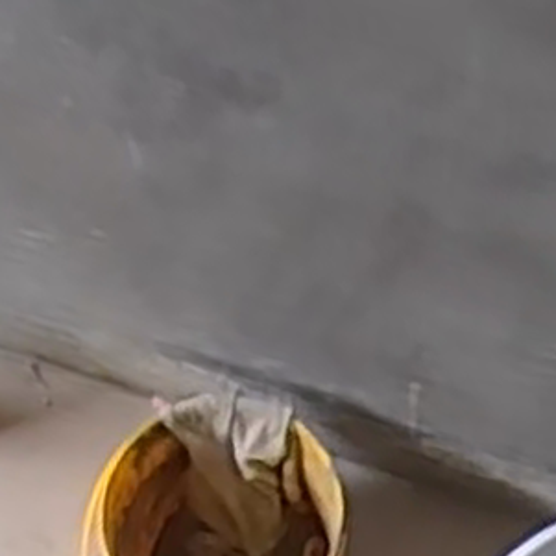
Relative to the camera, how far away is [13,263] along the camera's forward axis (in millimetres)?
1206

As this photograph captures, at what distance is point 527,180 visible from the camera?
801mm

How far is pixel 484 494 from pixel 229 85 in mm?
554

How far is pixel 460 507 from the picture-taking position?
1.250 meters

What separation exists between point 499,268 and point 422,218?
67 millimetres

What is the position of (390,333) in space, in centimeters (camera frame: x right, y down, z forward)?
(8.0, 4.0, 104.6)

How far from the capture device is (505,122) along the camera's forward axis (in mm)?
755

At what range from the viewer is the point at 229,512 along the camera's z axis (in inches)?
48.82

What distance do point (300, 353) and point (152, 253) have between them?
148 millimetres

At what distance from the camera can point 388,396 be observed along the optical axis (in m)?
1.158

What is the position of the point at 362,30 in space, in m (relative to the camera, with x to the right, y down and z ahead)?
(0.042, -0.123, 0.733)

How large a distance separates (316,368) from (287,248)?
0.194 m

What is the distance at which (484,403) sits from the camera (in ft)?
3.647

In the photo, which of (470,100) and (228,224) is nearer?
(470,100)

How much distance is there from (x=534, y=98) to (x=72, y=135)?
1.093ft

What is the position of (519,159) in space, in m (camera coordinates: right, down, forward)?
(0.129, -0.063, 0.779)

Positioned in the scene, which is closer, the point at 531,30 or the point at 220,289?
the point at 531,30

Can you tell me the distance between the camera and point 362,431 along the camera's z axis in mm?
1206

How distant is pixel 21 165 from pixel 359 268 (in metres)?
0.251

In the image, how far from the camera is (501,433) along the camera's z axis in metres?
1.165
